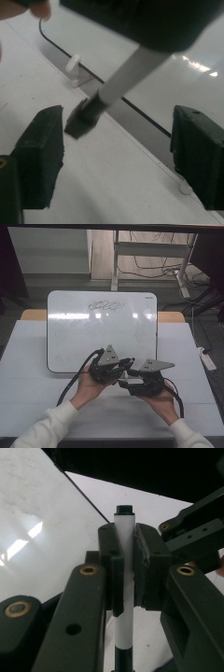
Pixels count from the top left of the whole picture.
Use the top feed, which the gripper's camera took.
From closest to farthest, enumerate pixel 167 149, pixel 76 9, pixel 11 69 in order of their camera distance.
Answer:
pixel 76 9
pixel 167 149
pixel 11 69

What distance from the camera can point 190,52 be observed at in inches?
7.15

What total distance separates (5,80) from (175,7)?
11.56 inches

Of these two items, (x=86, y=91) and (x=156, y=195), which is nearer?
(x=156, y=195)

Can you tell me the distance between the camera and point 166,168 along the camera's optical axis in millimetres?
196

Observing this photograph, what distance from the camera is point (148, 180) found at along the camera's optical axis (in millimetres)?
190

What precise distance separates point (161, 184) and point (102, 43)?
0.493ft

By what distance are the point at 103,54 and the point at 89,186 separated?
0.131m

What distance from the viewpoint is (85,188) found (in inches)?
7.48

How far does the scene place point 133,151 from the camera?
8.25 inches

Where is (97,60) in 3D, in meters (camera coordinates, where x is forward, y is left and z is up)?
(0.240, 0.016, 0.054)

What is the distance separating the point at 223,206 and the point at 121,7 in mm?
69

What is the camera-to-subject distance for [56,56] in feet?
1.066

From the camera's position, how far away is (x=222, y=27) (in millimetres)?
170

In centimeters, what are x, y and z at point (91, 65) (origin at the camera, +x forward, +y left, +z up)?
(24.4, 2.3, 5.1)

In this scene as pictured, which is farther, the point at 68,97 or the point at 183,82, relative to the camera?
the point at 68,97

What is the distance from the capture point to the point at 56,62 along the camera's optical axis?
314 millimetres

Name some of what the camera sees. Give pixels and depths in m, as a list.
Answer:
- small white clip (73, 64): 0.253 m
